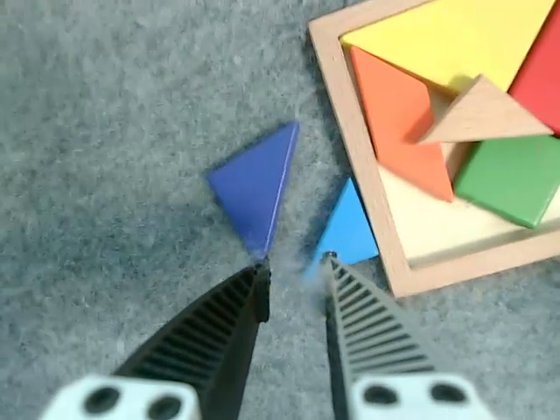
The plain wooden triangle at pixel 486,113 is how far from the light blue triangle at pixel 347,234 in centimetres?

6.9 cm.

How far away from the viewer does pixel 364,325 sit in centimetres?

9.4 cm.

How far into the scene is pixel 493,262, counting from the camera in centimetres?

15.8 cm.

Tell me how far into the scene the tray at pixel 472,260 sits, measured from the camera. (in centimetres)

16.0 cm.

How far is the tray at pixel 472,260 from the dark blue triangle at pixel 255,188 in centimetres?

9.4 cm.

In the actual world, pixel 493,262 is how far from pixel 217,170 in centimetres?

12.0 cm.

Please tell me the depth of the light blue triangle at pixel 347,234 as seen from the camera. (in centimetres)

16.5 cm.

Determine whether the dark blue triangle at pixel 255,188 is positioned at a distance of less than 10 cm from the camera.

No.

